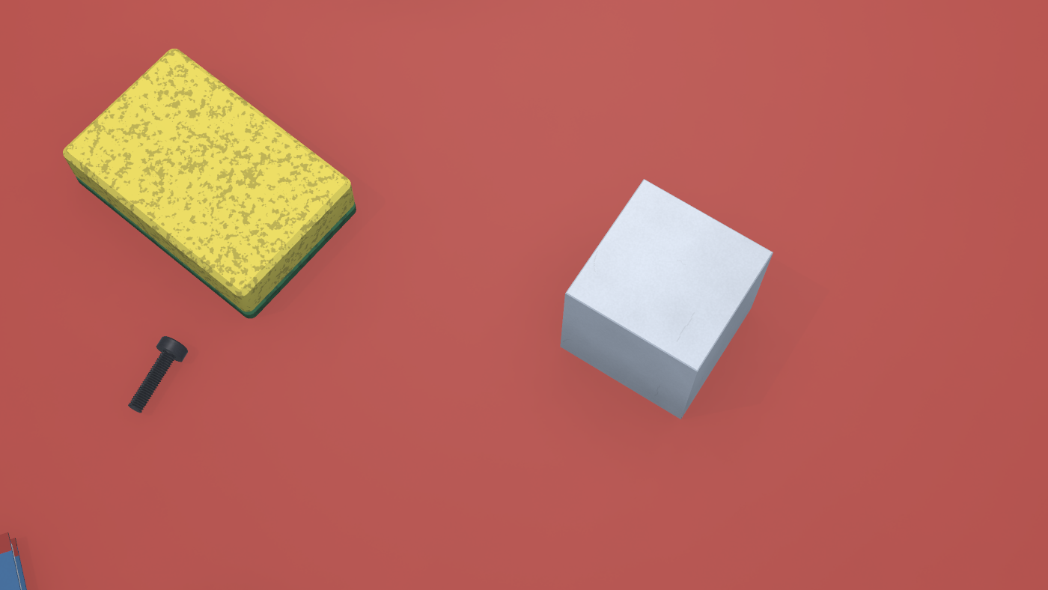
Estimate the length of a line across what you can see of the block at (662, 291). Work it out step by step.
Real span ≈ 7.4 cm
Endpoints: (611, 377), (708, 216)
Span in pixels = √((708 - 611)² + (377 - 216)²) = 188 px
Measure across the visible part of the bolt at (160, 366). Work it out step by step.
Real span ≈ 3.0 cm
Endpoints: (134, 410), (177, 340)
Span in pixels = √((177 - 134)² + (410 - 340)²) = 82 px
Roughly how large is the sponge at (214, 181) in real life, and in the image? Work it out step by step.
Real span ≈ 10.0 cm
Endpoints: (115, 101), (310, 259)
Span in pixels = √((310 - 115)² + (259 - 101)²) = 251 px
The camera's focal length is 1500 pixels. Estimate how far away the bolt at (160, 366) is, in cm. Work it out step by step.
Depth = focal length · real span / span in pixels = 1500 · 3.0 / 82 = 54.9 cm
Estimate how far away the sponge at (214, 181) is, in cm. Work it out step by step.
Depth = focal length · real span / span in pixels = 1500 · 10.0 / 251 = 59.8 cm
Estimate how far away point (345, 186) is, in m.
0.58
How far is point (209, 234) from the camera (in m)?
0.57
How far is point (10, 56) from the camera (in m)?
0.63
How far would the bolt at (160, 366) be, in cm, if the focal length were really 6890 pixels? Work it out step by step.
Depth = focal length · real span / span in pixels = 6890 · 3.0 / 82 = 252.1 cm
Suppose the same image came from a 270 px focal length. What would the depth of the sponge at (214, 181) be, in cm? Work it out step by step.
Depth = focal length · real span / span in pixels = 270 · 10.0 / 251 = 10.8 cm
